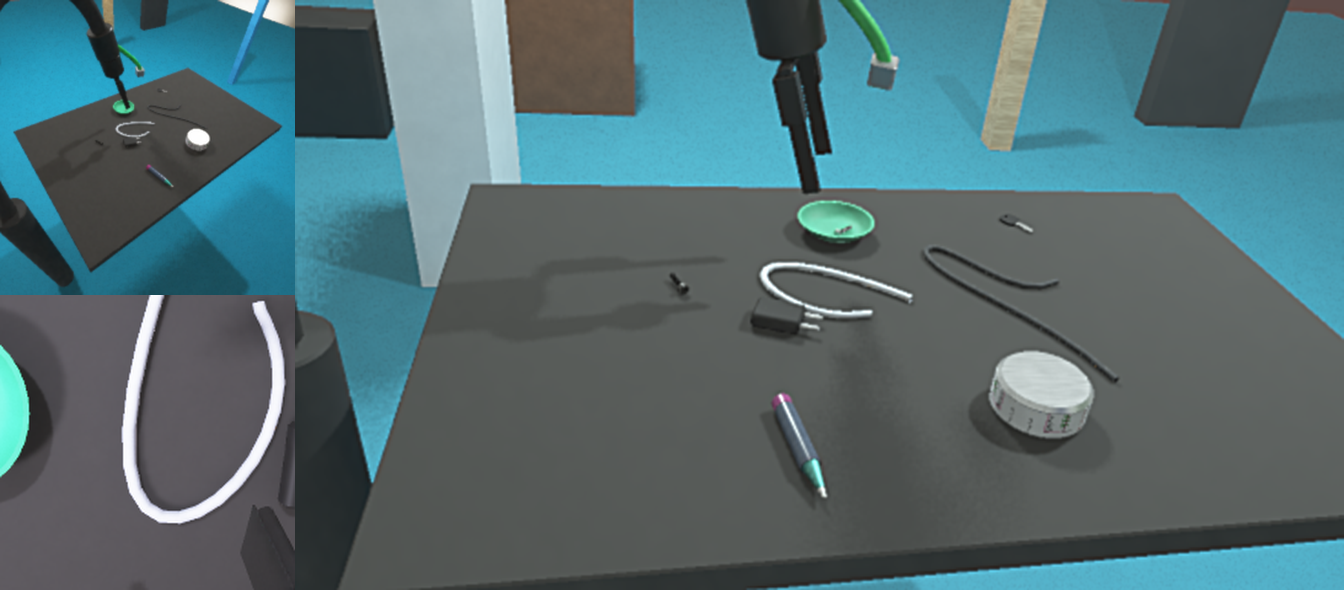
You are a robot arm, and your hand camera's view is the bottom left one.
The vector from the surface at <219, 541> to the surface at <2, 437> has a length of 0.137m.
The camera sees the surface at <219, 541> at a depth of 0.233m.
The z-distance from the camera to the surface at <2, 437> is 0.206m.
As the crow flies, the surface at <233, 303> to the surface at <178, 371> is 0.047m.
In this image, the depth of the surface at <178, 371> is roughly 0.210m.
